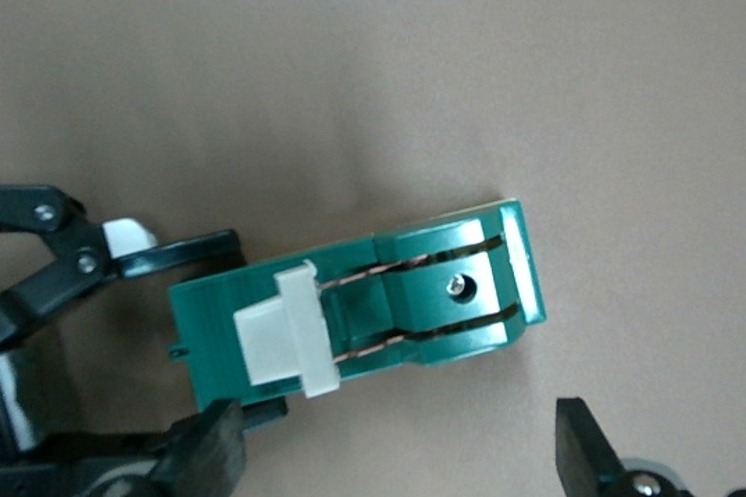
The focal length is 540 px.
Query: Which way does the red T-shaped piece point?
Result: It's white, not red, and its stem points left.
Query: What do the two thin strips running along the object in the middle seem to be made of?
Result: They seem to be made of a copper-coloured metal.
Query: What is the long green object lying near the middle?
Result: It looks like an electrical knife switch.
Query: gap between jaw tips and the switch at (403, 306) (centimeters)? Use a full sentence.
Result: The Euclidean distance from the gripper fingertips to the switch at (403, 306) is 3.5 centimetres.
